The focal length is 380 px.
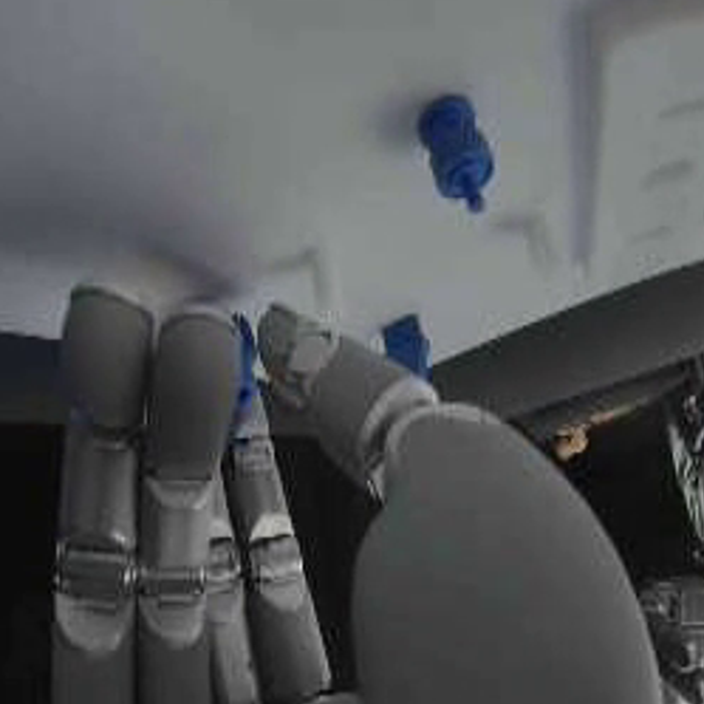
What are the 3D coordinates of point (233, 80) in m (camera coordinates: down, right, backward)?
(-0.042, -0.021, -0.066)

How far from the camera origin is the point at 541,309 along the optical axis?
0.201m

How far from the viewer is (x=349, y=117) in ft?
0.265

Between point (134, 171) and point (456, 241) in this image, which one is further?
point (456, 241)

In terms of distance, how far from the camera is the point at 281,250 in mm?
115

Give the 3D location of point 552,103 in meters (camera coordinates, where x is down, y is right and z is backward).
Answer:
(-0.051, 0.048, -0.083)

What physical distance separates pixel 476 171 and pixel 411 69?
0.070 ft

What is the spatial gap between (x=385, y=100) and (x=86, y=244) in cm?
7.7

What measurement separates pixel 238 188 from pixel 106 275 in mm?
45

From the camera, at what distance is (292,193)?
0.097 m

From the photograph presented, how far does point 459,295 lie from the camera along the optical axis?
0.556 feet

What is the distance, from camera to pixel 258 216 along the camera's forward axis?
0.099 meters

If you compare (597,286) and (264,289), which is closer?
(264,289)

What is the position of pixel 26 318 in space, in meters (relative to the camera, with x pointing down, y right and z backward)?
(-0.015, -0.100, -0.095)

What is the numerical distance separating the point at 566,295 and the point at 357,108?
0.512 feet

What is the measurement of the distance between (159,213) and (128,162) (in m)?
0.016

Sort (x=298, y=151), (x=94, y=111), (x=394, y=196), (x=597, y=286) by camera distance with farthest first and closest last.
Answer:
(x=597, y=286), (x=394, y=196), (x=298, y=151), (x=94, y=111)

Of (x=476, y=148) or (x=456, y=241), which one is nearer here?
(x=476, y=148)

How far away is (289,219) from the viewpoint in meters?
0.104

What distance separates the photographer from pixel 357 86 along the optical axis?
2.94 inches

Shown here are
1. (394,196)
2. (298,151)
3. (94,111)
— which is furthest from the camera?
(394,196)

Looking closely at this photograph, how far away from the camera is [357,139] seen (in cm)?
8.7

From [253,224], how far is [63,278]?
55mm
